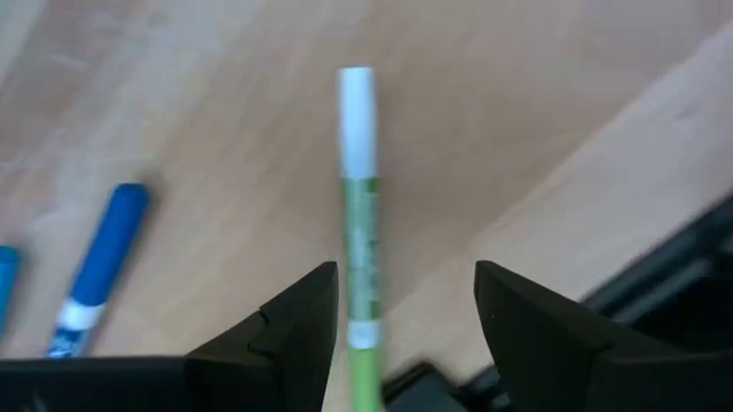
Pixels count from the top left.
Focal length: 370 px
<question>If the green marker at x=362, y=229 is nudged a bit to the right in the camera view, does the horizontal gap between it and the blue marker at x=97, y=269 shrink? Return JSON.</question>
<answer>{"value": "no"}</answer>
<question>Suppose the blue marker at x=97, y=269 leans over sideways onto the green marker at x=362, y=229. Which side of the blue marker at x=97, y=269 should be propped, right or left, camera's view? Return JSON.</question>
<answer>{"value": "right"}</answer>
